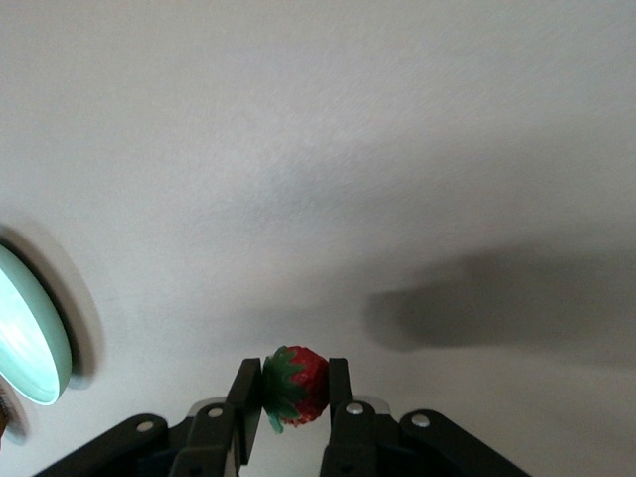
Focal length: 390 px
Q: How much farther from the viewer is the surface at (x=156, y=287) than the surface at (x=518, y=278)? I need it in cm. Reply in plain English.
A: How much farther the surface at (x=156, y=287) is than the surface at (x=518, y=278) from the camera: 12.3 cm.
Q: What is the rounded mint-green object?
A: Possibly a bowl or dish
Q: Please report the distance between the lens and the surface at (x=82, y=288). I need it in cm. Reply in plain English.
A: The surface at (x=82, y=288) lies at roughly 33.1 cm from the camera.
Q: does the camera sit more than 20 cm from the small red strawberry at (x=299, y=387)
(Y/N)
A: N
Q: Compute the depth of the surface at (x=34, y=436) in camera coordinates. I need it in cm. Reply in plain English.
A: Seen from the camera, the surface at (x=34, y=436) lies at a depth of 55.2 cm.
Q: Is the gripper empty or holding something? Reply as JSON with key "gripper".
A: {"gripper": "holding something"}
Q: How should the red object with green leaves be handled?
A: Gently, without squeezing hard
